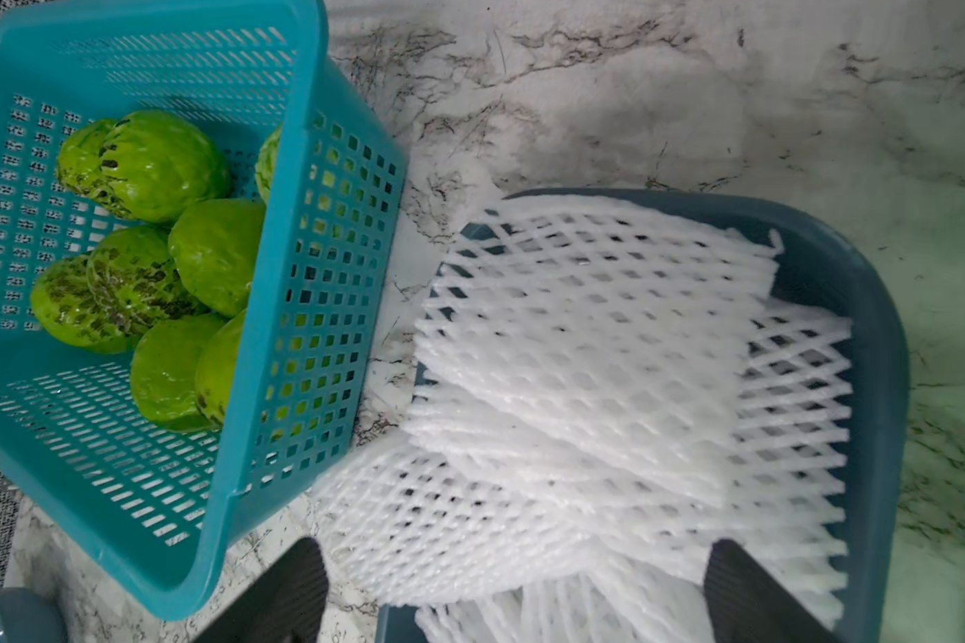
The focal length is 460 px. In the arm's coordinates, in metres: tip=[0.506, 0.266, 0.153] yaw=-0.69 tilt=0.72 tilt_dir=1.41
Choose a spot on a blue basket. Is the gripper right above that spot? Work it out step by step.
Blue basket: at (212, 51)
Where the gripper would land: (589, 513)
Offset right in the image ≈ -0.214 m
Offset up in the image ≈ 0.203 m
Image right, in the arm's axes = (cos(yaw), sin(yaw)) = (cos(-0.69), sin(-0.69)) = (0.771, -0.637)
Image up, in the arm's axes = (-sin(yaw), cos(yaw)) = (0.637, 0.771)
Move = offset right × image right + offset up × image up = -0.214 × (0.771, -0.637) + 0.203 × (0.637, 0.771) = (-0.036, 0.293) m
Target = tip + move = (0.506, 0.266) + (-0.036, 0.293) = (0.470, 0.559) m
Distance to move = √((-0.036)² + 0.293²) = 0.295 m
Lined up (within 0.02 m)? 0.295 ≥ 0.02, so no
